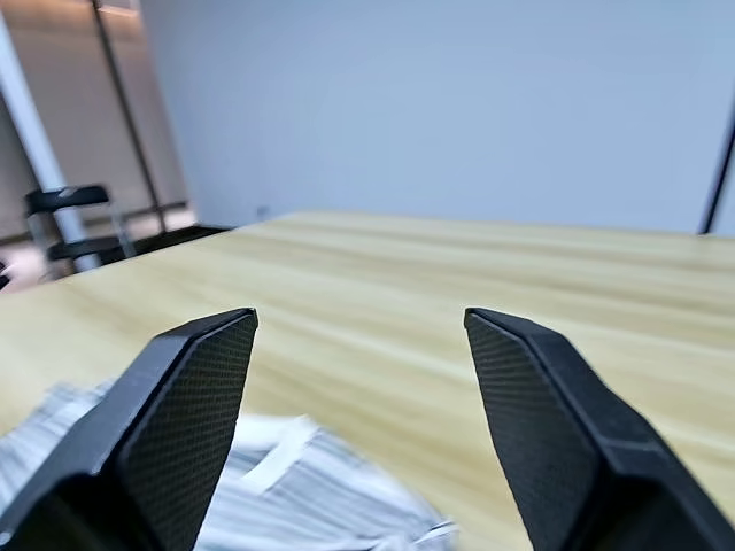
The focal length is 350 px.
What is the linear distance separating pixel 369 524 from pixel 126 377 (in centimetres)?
16.6

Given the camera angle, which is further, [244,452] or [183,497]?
[244,452]

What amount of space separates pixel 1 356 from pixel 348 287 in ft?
1.32

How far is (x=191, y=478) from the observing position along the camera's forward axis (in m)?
0.07

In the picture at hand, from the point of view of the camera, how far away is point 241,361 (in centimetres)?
9.4

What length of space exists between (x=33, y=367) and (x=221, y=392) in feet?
1.37

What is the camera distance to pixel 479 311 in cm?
9.6

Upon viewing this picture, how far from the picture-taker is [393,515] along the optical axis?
0.19 meters

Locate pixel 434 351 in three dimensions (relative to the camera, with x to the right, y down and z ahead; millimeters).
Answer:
(65, 54, 336)

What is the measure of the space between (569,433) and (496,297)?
15.52 inches

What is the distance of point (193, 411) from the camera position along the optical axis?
69mm

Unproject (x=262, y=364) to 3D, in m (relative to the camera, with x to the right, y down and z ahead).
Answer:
(-0.101, 0.066, 0.337)

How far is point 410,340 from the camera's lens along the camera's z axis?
1.174 ft

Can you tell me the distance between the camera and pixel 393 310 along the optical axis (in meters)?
0.42

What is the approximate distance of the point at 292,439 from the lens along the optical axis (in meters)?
0.23

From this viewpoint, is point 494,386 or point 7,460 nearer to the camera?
point 494,386

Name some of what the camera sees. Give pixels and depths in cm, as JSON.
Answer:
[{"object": "blurred shirt", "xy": [300, 495], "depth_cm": 19.9}]

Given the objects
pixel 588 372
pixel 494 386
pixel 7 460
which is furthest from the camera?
pixel 7 460
